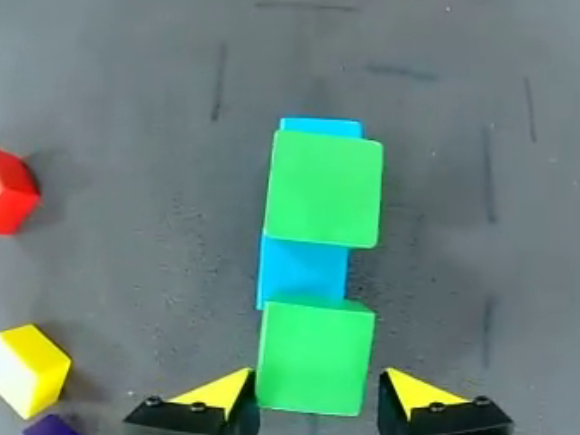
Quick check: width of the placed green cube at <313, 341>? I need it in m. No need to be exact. 0.03 meters or so.
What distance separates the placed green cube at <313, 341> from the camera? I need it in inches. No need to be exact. 4 inches from the camera.
